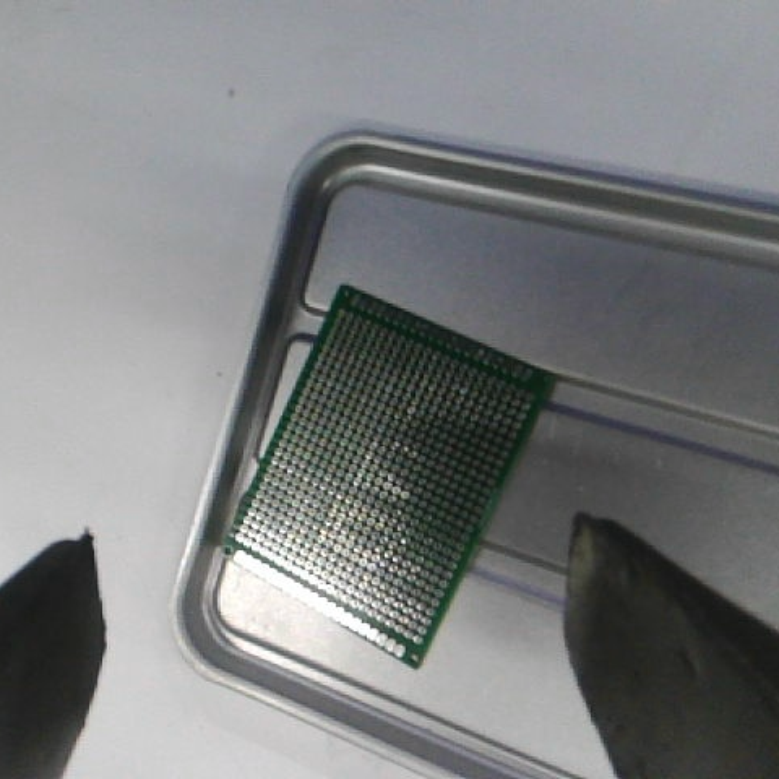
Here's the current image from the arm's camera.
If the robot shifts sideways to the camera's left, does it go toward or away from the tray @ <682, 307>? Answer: away from
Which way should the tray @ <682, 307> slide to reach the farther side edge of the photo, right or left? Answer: left
